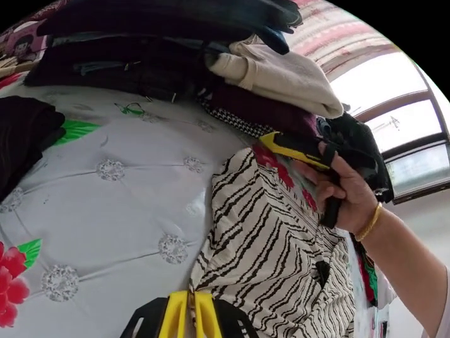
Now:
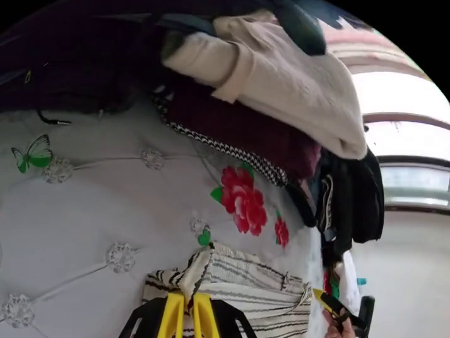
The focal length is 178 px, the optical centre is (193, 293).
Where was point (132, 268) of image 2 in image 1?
[201, 172]
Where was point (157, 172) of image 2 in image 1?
[209, 133]
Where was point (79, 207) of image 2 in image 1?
[163, 135]
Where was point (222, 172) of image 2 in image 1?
[252, 145]
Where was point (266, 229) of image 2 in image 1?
[295, 190]
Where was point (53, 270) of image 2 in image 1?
[144, 156]
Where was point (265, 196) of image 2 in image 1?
[288, 169]
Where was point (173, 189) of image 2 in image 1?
[221, 144]
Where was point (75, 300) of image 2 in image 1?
[158, 175]
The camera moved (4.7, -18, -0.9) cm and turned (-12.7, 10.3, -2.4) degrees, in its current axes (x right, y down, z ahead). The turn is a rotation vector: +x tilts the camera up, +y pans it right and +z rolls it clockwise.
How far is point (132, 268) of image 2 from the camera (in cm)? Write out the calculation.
Match in image 1: (201, 172)
Lens distortion: too large to triangulate
Depth ≈ 17.7 cm
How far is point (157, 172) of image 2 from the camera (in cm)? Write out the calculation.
Match in image 1: (209, 133)
Lens distortion: too large to triangulate
Depth ≈ 18.2 cm
